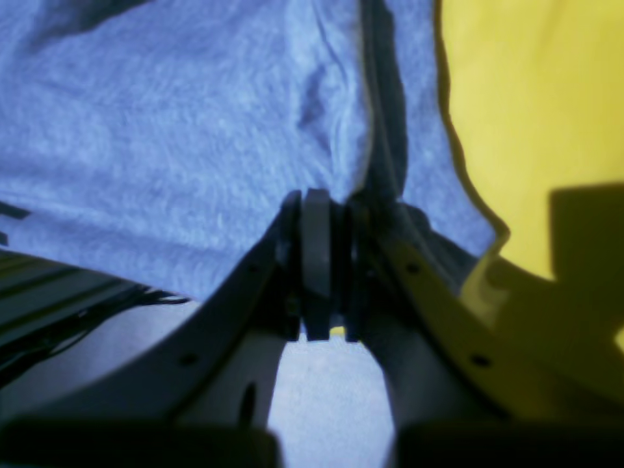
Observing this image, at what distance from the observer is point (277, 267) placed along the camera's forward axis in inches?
3.50

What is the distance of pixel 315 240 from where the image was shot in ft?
0.309

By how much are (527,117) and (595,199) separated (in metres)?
0.034

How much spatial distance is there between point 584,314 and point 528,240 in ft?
0.105

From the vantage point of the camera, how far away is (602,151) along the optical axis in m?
0.103

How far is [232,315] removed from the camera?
0.071 meters

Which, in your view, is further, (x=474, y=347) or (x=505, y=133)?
(x=505, y=133)

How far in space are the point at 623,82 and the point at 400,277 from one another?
0.090 meters

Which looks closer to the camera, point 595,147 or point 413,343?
point 413,343

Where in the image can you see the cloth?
(140, 143)

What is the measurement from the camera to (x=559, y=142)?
10.7 cm

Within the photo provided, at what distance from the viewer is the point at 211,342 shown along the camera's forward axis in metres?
0.063

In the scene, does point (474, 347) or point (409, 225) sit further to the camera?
point (409, 225)

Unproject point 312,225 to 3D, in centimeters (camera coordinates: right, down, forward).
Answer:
(0.0, -0.2, 9.6)

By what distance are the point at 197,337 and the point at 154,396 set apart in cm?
1.4

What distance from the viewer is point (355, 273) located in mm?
93

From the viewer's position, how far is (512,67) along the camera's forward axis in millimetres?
107

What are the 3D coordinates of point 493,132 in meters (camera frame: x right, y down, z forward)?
(0.059, -0.033, 0.114)
